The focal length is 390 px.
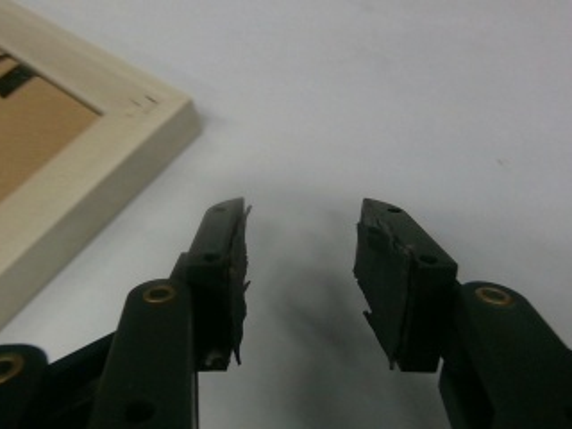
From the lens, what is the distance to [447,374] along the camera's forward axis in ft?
0.225

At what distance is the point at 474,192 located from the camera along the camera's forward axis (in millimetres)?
137

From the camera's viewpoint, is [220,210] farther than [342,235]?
No

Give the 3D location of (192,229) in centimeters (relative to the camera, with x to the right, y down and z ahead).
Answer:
(-3.3, 0.5, 13.6)

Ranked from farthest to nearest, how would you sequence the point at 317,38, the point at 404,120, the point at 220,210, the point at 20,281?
the point at 317,38, the point at 404,120, the point at 20,281, the point at 220,210

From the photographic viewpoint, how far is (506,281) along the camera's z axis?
0.121 metres

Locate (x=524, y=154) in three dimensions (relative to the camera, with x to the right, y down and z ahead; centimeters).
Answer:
(8.5, -2.1, 14.3)

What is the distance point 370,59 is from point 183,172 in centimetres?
9.5

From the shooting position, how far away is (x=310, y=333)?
0.383 ft

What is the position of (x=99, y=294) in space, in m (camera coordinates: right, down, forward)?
(-0.062, 0.027, 0.126)

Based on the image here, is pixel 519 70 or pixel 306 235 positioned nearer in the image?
pixel 306 235

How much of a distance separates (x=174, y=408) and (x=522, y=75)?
0.178 meters

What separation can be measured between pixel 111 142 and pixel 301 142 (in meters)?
0.070

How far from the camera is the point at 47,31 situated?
0.168m

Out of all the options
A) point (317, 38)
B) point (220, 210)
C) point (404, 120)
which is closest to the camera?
point (220, 210)

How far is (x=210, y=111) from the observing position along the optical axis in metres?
0.163

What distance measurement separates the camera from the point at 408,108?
15.7 cm

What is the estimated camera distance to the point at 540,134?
0.147m

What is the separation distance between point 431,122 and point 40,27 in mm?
177

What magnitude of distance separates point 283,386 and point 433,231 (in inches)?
2.70

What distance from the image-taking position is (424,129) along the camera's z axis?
0.151 metres

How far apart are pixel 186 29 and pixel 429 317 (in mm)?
180
